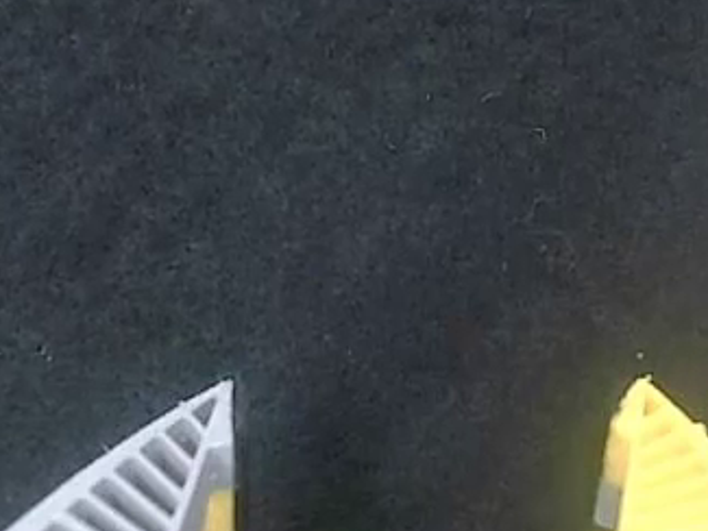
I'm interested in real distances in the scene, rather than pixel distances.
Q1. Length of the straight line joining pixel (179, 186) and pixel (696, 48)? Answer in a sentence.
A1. The segment joining pixel (179, 186) and pixel (696, 48) has a length of 9.5 centimetres.

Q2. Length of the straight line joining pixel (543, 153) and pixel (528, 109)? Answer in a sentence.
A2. The segment joining pixel (543, 153) and pixel (528, 109) has a length of 0.8 centimetres.

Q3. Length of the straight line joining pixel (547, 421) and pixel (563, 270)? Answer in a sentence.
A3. The segment joining pixel (547, 421) and pixel (563, 270) has a length of 2.5 centimetres.

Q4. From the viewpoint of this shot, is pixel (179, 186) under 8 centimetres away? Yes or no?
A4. No.

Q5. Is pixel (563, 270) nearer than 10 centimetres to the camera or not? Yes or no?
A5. No.

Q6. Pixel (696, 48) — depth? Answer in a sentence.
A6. The z-distance from the camera to pixel (696, 48) is 17.8 centimetres.

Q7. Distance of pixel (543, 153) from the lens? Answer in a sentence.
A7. Pixel (543, 153) is at a depth of 16.9 centimetres.

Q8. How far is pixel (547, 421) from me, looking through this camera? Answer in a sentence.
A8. Relative to the camera, pixel (547, 421) sits at a depth of 15.9 centimetres.

